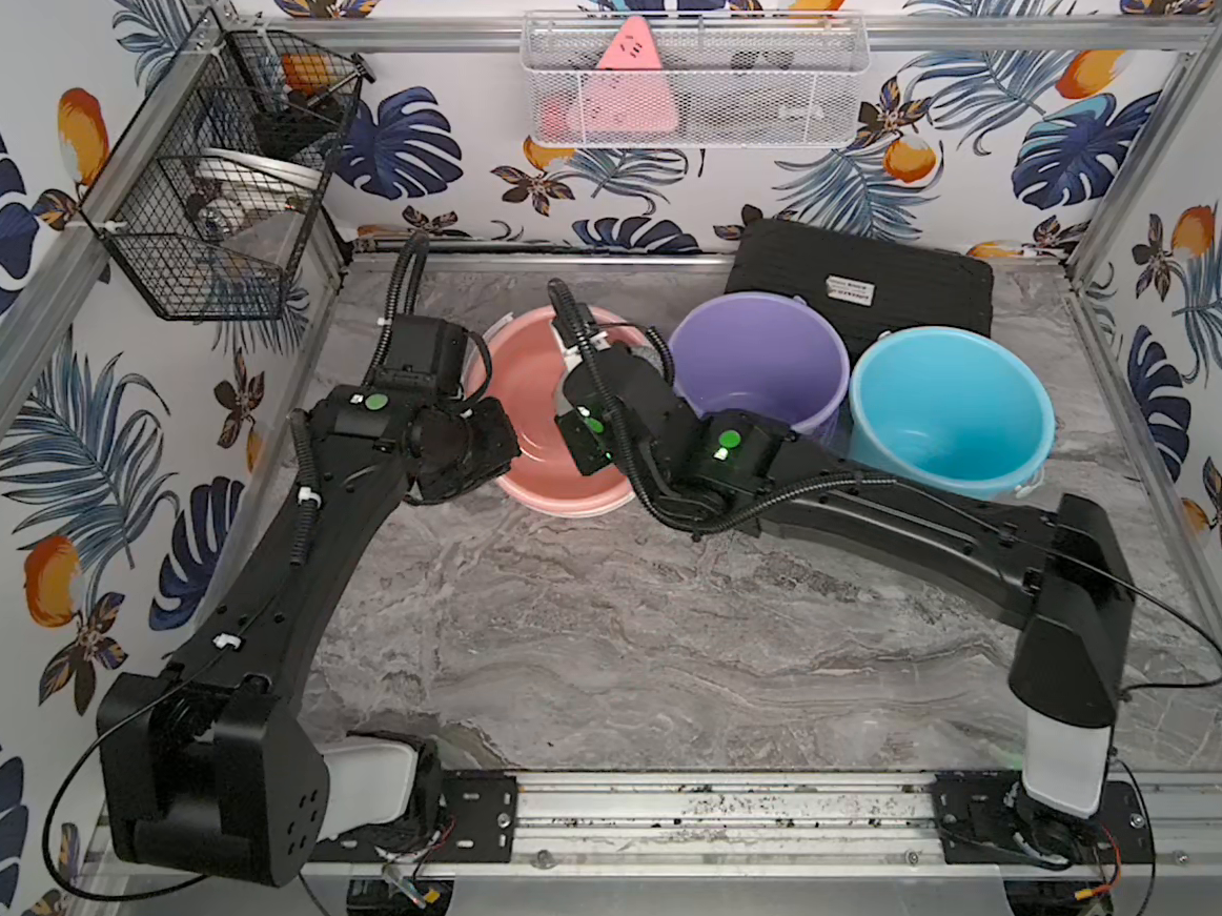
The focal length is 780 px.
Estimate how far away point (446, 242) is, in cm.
130.8
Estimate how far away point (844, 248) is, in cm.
120.7
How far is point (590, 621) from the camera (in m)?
0.888
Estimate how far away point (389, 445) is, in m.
0.543
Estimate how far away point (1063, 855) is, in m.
0.660
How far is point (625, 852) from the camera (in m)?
0.746
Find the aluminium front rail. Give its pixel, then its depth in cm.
(570, 826), 76.7 cm
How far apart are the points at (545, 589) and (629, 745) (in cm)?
19.4
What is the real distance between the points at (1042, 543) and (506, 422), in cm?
47.3
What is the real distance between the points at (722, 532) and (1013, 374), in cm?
50.4
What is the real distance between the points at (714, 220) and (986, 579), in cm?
84.1
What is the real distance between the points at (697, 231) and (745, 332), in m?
0.369
